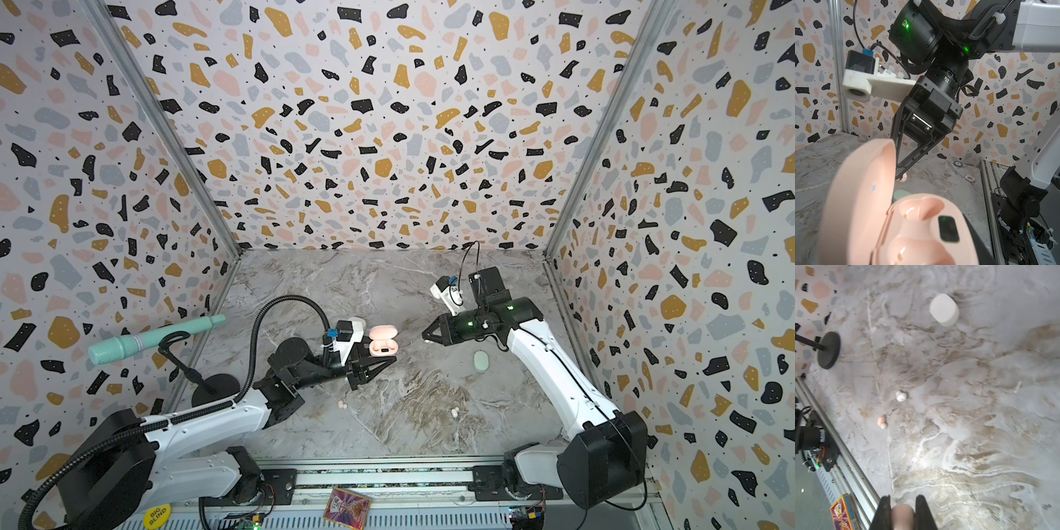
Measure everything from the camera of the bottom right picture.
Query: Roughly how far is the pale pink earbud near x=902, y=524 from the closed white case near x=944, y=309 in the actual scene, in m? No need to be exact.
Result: 0.33 metres
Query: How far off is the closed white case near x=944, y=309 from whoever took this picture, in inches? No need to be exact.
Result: 13 inches
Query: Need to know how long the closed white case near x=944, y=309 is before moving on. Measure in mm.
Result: 63 millimetres
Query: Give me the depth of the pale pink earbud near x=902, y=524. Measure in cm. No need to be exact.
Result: 8 centimetres
